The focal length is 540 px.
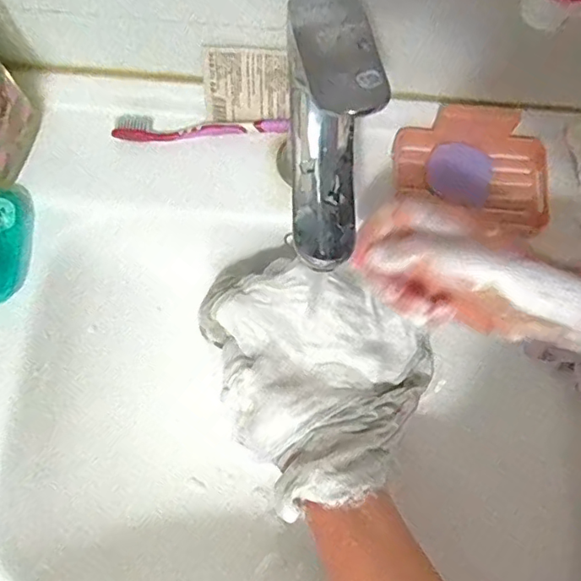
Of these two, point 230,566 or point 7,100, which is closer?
point 7,100

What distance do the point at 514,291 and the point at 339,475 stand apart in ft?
0.561

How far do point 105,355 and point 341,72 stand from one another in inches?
13.00

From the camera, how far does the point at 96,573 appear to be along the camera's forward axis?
40.6 cm

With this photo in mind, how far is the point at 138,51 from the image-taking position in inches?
16.72

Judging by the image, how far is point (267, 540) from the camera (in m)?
0.477

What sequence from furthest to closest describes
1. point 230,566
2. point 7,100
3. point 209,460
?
point 209,460 → point 230,566 → point 7,100

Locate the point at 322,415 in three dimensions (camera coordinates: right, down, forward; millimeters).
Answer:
(24, 92, 404)

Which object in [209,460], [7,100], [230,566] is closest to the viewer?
[7,100]

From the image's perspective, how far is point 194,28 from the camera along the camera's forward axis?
40.1cm

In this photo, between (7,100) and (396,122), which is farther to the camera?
(396,122)

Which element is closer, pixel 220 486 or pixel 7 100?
pixel 7 100

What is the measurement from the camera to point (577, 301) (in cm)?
29.7

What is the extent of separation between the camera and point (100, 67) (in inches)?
17.21

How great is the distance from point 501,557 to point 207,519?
0.793ft

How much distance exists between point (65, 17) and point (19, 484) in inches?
13.68

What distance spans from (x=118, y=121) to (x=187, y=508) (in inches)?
13.13

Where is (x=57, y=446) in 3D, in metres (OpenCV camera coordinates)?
(-0.186, 0.125, 0.436)

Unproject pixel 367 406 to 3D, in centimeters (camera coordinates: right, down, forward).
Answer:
(5.9, 8.8, 41.5)

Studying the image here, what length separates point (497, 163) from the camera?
1.515ft

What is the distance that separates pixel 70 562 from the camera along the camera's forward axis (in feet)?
1.314

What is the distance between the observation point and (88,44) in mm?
420

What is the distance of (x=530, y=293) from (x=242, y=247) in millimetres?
272
